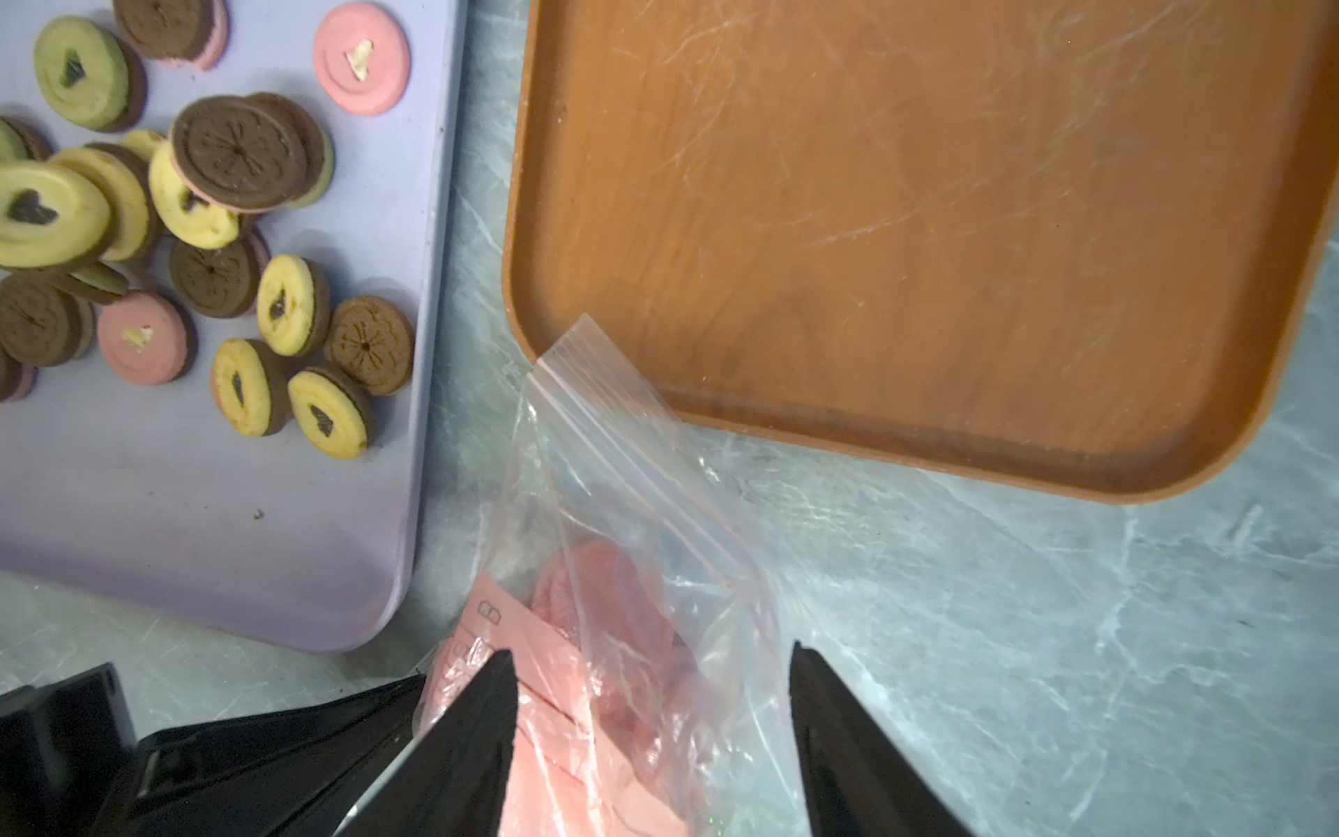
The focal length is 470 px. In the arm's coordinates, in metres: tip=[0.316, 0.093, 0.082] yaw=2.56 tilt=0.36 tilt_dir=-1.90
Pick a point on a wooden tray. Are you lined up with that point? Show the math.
Wooden tray: pixel (946, 236)
Going straight down, the gripper lands at: (676, 538)
Error right in the picture ≈ 0.081 m
Error up in the picture ≈ 0.094 m
Picture right, in the arm's axes = (cos(yaw), sin(yaw)) = (cos(2.56), sin(2.56)) = (-0.836, 0.549)
Picture up, in the arm's axes = (-sin(yaw), cos(yaw)) = (-0.549, -0.836)
Move = error right * picture right + error up * picture up = 0.081 * (-0.836, 0.549) + 0.094 * (-0.549, -0.836) = (-0.119, -0.034) m
Target = tip + move = (0.316, 0.093) + (-0.119, -0.034) = (0.197, 0.059) m
Length of the move = sqrt((-0.119)^2 + (-0.034)^2) = 0.124 m
Lined up (within 0.02 m)? 0.124 >= 0.02, so no
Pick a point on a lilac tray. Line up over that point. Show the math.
Lilac tray: pixel (258, 538)
Going straight down, the gripper lands at: (676, 538)
Error right in the picture ≈ -0.162 m
Error up in the picture ≈ -0.007 m
Picture right, in the arm's axes = (cos(yaw), sin(yaw)) = (cos(2.56), sin(2.56)) = (-0.836, 0.549)
Picture up, in the arm's axes = (-sin(yaw), cos(yaw)) = (-0.549, -0.836)
Move = error right * picture right + error up * picture up = -0.162 * (-0.836, 0.549) + (-0.007) * (-0.549, -0.836) = (0.139, -0.083) m
Target = tip + move = (0.316, 0.093) + (0.139, -0.083) = (0.455, 0.010) m
Length of the move = sqrt(0.139^2 + (-0.083)^2) = 0.162 m
Lined up before the move (within 0.02 m)? 0.162 >= 0.02, so no
